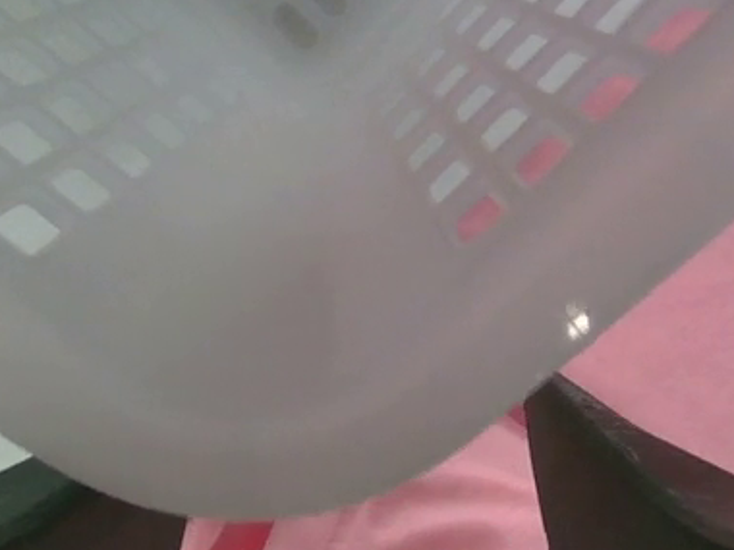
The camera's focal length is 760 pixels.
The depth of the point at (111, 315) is 95 mm.
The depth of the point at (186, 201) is 123 mm.
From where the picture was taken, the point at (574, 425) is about 118 mm away.
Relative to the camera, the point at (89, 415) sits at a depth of 88 mm.
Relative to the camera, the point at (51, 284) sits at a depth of 93 mm.
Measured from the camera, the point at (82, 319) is 92 mm away.
